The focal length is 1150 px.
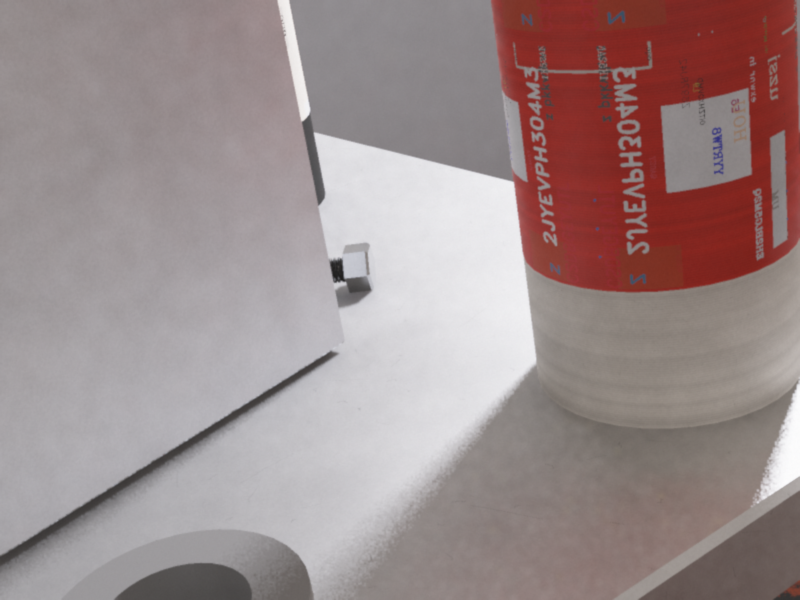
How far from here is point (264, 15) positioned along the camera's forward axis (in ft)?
1.09

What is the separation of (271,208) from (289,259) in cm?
1.8

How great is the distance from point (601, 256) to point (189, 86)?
12.2cm

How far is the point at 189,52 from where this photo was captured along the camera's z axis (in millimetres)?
315

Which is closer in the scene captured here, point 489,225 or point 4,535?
point 4,535

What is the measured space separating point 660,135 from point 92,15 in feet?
0.47

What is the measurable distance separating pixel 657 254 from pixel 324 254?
0.393ft

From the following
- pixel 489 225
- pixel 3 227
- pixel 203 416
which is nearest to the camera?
pixel 3 227

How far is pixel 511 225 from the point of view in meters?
0.46

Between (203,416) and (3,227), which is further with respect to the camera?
(203,416)

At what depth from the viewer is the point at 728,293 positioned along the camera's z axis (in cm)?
29.0

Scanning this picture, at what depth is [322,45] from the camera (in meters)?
2.85

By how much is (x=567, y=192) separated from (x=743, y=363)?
6.5 centimetres

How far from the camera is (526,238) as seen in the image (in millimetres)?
314

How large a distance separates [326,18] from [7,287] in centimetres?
263.6

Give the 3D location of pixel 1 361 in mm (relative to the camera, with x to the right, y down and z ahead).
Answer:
(-99, 15, 287)

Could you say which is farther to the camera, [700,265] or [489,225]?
[489,225]

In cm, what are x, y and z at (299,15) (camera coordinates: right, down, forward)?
(-24.5, -69.3, 280.2)

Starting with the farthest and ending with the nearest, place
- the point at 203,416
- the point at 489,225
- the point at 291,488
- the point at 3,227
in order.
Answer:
the point at 489,225 > the point at 203,416 > the point at 291,488 > the point at 3,227

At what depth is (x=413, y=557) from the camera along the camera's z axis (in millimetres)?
271

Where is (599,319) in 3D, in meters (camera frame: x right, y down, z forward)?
(0.052, 0.005, 0.299)

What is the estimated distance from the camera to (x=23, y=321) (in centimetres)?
29.0

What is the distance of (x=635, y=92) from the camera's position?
0.27m
